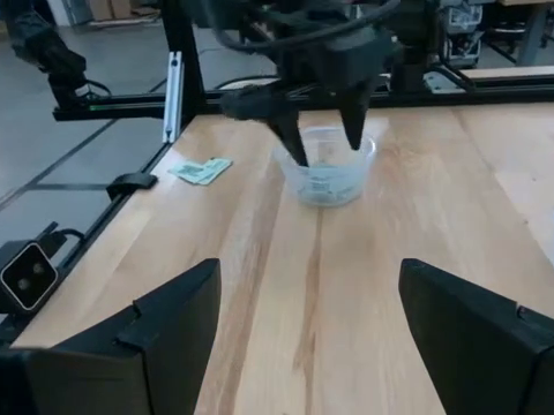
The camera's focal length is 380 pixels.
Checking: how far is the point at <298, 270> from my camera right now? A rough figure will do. 32 centimetres
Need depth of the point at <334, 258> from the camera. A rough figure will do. 33 centimetres
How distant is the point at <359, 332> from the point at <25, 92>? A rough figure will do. 441 centimetres
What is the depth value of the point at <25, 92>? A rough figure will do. 365 centimetres
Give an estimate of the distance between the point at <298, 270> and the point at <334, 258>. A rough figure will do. 3 centimetres
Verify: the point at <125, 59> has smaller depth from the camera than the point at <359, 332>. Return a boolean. False
